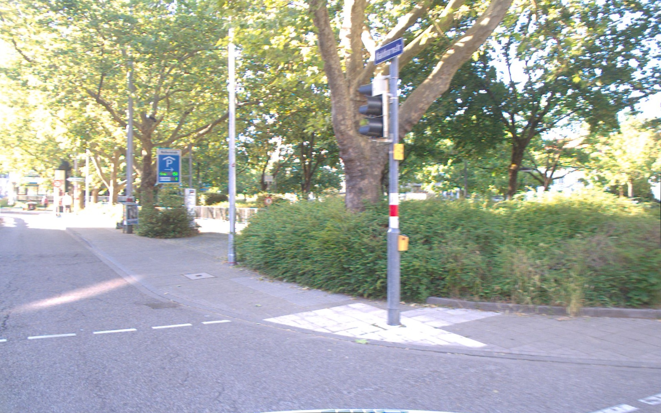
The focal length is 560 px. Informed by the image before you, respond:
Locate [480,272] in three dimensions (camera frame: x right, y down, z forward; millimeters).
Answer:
(2164, 991, 8350)

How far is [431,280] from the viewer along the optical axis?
8.53 m

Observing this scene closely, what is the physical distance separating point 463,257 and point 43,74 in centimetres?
1988

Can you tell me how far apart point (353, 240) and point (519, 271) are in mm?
2636

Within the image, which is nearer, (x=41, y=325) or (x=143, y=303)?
(x=41, y=325)

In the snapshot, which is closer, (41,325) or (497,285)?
(41,325)

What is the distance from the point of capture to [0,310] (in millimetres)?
8322

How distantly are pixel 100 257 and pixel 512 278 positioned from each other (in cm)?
1258

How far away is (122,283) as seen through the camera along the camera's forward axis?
11230 mm

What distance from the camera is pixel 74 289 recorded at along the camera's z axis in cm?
1038

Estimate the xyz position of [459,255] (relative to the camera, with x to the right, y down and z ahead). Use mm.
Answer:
(1886, 765, 8479)

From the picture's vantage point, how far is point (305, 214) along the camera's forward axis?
11.3 meters

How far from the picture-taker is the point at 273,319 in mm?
7797

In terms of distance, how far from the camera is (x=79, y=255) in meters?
16.5

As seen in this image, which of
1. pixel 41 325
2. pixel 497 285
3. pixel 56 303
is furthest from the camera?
pixel 56 303

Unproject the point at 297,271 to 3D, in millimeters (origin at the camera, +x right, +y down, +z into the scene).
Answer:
(-736, 1233, 10578)

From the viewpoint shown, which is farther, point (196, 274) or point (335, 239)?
point (196, 274)

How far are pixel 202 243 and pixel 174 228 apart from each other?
3.27 meters

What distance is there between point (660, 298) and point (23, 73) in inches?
1011

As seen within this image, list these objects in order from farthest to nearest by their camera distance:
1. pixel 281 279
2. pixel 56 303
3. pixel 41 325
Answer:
pixel 281 279
pixel 56 303
pixel 41 325

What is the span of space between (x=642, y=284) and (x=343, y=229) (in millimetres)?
4450

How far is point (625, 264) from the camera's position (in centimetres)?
798

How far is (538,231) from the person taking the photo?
1094 cm
